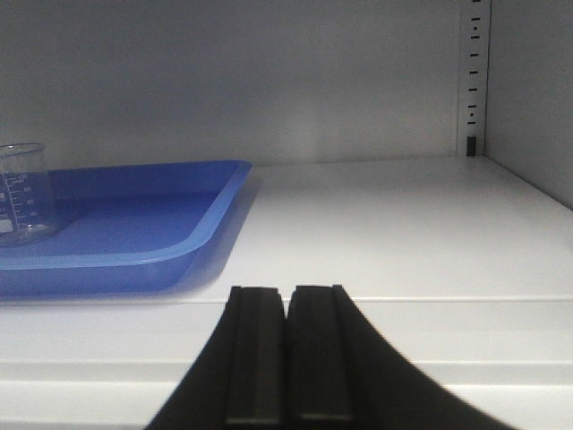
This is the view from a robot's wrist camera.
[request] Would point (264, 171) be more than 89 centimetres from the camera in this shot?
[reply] No
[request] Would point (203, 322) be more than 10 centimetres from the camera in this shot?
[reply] Yes
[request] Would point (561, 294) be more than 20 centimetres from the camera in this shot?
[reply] Yes
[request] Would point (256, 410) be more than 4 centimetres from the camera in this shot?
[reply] Yes
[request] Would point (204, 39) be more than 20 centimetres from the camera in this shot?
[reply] Yes
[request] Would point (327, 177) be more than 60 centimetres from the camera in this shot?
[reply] No
